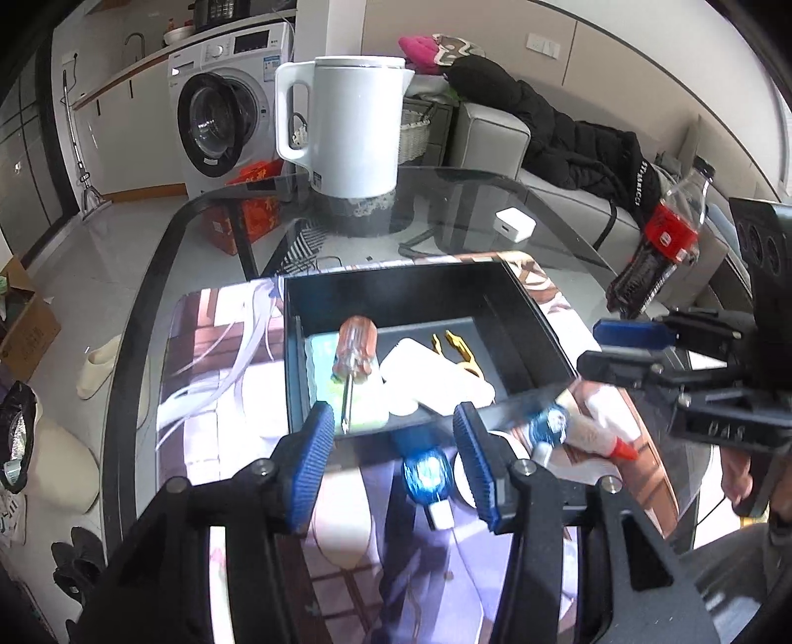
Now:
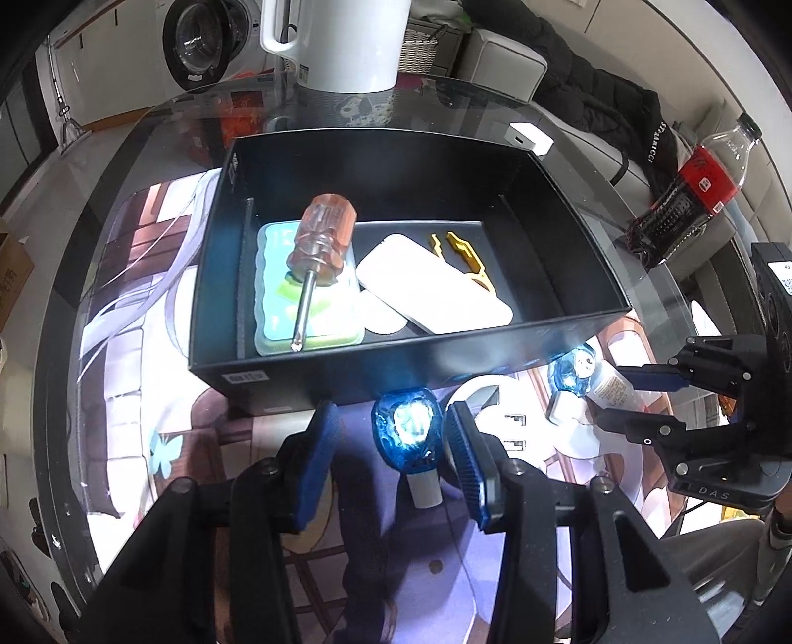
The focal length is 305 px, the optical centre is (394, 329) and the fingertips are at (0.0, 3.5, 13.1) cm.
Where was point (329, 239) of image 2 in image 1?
[360, 353]
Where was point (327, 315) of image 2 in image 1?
[361, 403]
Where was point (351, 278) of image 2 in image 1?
[376, 375]
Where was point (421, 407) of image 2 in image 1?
[435, 461]
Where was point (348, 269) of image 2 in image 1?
[374, 369]
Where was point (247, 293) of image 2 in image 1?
[304, 390]
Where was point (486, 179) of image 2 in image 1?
[472, 287]
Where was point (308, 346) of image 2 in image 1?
[352, 428]
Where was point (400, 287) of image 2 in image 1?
[412, 380]
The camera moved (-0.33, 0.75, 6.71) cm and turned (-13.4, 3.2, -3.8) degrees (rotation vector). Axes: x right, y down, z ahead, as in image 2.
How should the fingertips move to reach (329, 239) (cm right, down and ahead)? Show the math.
In image 1: (360, 353)
Lens distortion: too large to triangulate
Depth: about 13.1 cm
Right of the camera: about -2.9 cm
Down from the camera: about -4.1 cm
From the fingertips = (right, down, depth) - fingertips = (-2.9, -4.1, 13.1) - (0.0, 3.5, 13.1) = (-2.9, -7.6, 0.0) cm
Between the fingers? no
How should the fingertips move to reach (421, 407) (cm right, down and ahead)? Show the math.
In image 1: (435, 461)
Lens distortion: too large to triangulate
Depth: about 13.1 cm
Right of the camera: about 1.2 cm
Down from the camera: about 3.5 cm
From the fingertips = (right, down, depth) - fingertips = (1.2, 3.5, 13.1) - (0.0, 3.5, 13.1) = (1.2, 0.0, 0.0) cm
Between the fingers? yes
